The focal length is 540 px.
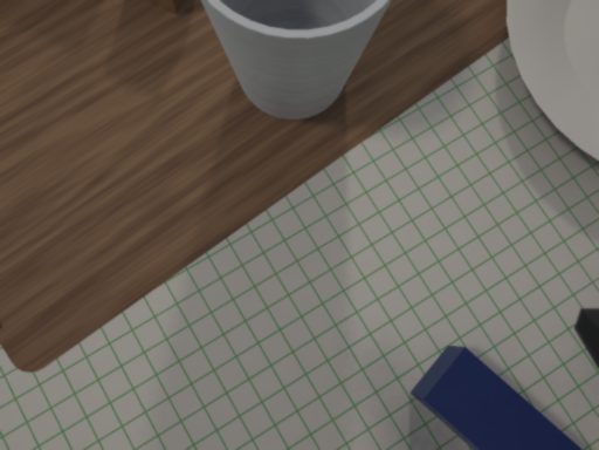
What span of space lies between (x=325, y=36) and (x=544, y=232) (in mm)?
166

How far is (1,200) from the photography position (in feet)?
0.90

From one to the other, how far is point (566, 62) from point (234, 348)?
0.766 feet

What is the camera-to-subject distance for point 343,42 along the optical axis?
197mm

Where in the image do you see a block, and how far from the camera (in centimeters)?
[484,406], 23.6 centimeters

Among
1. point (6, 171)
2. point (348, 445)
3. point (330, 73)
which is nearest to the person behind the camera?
point (330, 73)

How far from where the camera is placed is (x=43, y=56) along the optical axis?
29.0 centimetres

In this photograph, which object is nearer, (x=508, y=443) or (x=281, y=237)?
(x=508, y=443)

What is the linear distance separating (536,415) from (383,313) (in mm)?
81

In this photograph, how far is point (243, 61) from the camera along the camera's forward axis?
0.729 ft

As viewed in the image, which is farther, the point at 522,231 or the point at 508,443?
the point at 522,231

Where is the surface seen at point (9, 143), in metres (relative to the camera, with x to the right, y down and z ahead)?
(-0.151, -0.042, 0.280)

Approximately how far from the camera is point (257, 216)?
0.907 ft

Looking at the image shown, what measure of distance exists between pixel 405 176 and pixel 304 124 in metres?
0.06

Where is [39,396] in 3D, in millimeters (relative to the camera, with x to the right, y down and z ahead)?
(-124, 82, 256)

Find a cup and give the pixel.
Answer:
[294, 56]

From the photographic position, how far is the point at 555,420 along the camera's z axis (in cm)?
26.1

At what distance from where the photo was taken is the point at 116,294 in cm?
26.6

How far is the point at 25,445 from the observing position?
0.25m
